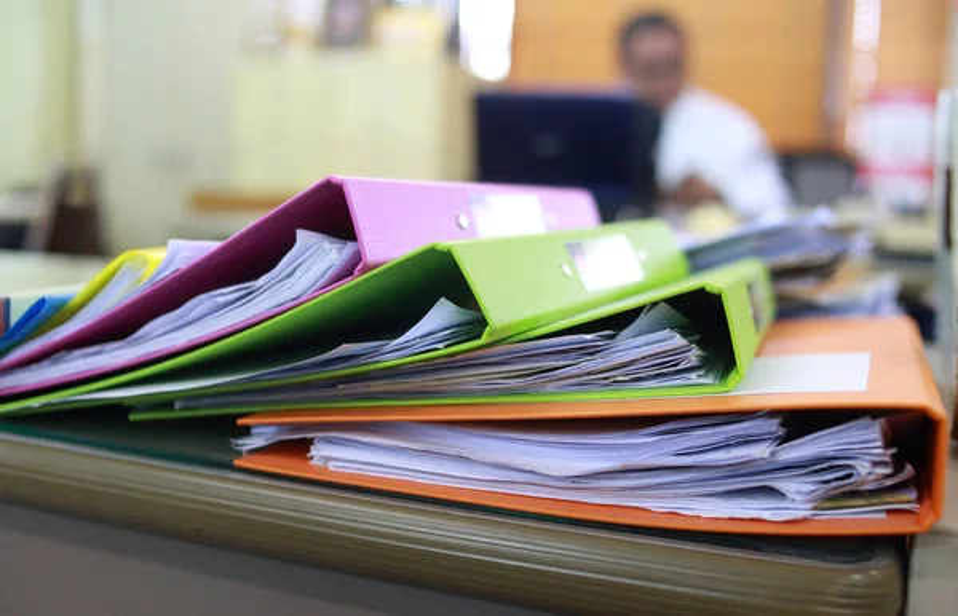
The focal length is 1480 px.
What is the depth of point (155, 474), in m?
1.444
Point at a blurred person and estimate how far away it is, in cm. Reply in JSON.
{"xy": [698, 130], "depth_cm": 442.4}
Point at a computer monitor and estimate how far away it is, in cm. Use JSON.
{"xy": [570, 144], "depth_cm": 303.0}
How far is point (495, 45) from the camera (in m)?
4.903
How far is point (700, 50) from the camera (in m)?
4.633
